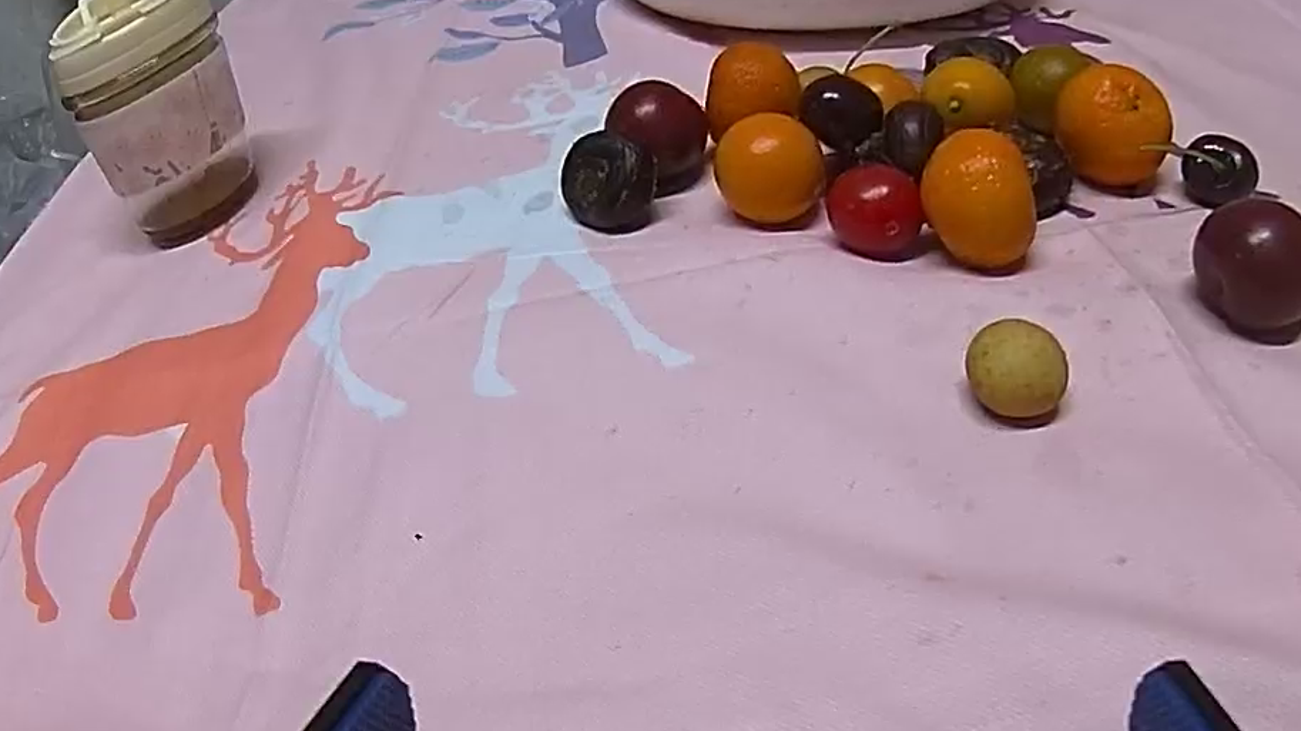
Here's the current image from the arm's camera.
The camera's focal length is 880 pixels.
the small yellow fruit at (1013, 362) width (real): 1 in.
